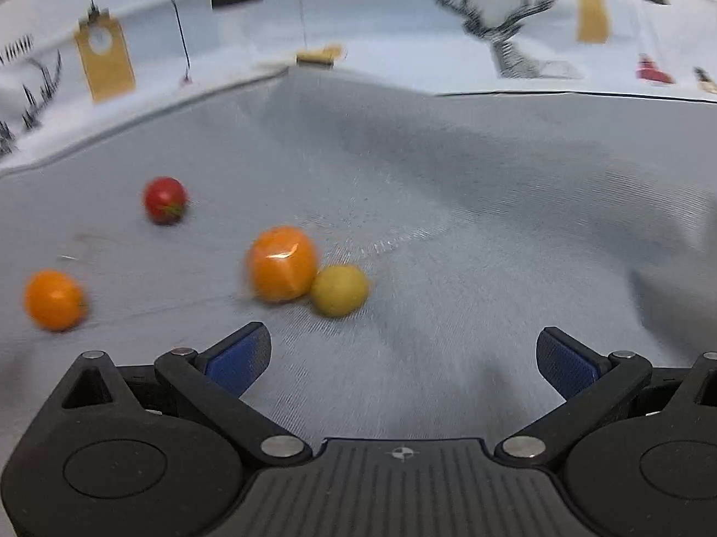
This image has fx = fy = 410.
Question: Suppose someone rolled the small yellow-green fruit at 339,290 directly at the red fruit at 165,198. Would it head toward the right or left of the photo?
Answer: Left

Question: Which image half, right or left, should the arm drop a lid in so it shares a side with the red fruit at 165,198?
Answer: Left

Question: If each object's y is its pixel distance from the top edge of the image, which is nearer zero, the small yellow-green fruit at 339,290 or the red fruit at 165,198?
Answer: The red fruit

